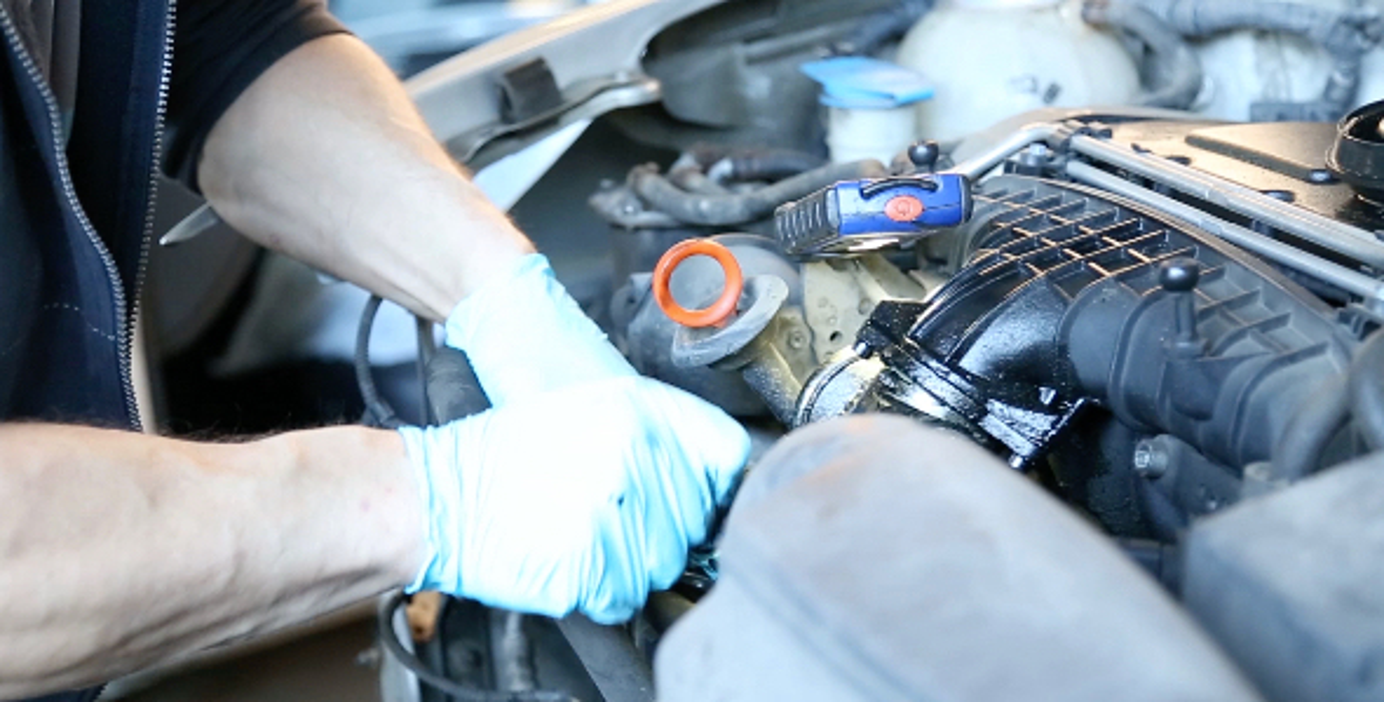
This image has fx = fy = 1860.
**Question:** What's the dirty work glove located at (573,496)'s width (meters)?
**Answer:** 0.117 meters

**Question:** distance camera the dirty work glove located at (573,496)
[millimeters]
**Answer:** 903 millimeters

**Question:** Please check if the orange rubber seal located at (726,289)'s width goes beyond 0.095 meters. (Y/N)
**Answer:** N

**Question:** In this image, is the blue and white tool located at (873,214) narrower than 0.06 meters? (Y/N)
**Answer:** Y

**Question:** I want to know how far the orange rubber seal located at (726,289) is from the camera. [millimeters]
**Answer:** 964 millimeters

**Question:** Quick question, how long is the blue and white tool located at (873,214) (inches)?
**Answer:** 3.9 inches

